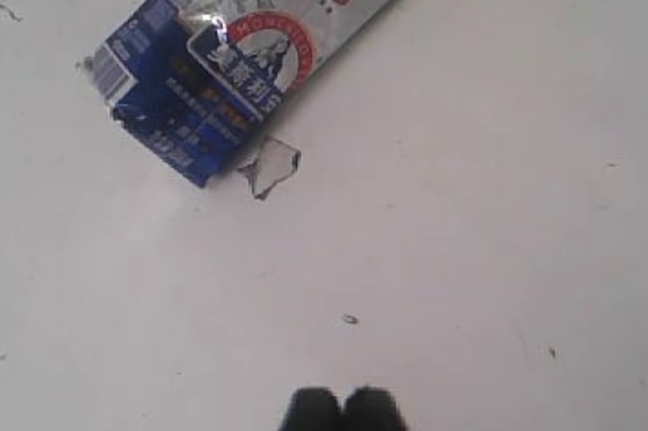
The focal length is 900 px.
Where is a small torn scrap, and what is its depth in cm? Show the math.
Position in the image: (278, 163)
Endpoints: (250, 186), (290, 146)
Size in pixels = sqrt((290 - 250)^2 + (186 - 146)^2) = 57 px
Physical size: about 1.8 cm
Distance = focal length * physical size / size in pixels = 900 * 1.8 / 57 = 28.4 cm
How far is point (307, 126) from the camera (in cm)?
28.8
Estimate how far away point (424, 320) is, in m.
0.230
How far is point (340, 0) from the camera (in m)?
0.277
